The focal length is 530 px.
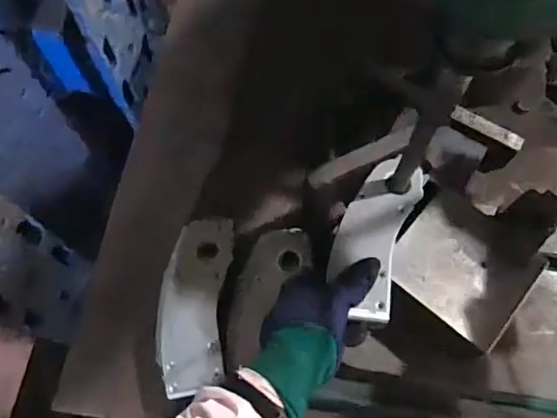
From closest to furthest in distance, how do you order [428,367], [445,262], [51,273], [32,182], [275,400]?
[275,400] < [445,262] < [428,367] < [51,273] < [32,182]

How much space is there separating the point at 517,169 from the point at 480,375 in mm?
252

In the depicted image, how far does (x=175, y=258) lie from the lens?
0.59 m

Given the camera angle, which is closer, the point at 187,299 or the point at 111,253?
the point at 187,299

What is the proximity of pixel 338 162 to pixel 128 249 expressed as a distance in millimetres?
290

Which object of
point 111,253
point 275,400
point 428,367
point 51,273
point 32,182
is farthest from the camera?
point 32,182

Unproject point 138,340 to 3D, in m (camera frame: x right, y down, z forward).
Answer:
(-0.166, 0.157, 0.633)

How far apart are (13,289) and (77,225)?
30.4cm

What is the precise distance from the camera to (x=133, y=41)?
3.116 feet

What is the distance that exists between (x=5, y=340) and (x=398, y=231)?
0.91 m

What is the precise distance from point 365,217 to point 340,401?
204 mm

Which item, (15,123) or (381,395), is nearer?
(381,395)

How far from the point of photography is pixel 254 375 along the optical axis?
41.4 centimetres

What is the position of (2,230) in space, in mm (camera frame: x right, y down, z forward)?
(-357, 28, 700)

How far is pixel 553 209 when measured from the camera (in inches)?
19.81

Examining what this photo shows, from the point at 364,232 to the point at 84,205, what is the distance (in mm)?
732

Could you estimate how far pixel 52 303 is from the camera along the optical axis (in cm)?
87.9

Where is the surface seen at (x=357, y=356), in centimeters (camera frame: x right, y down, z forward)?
(8.3, 15.4, 54.4)

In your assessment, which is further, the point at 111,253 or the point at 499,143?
the point at 111,253

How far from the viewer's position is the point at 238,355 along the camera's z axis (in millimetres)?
554

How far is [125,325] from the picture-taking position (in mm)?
634

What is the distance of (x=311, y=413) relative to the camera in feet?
1.84

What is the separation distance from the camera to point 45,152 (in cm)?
95.6
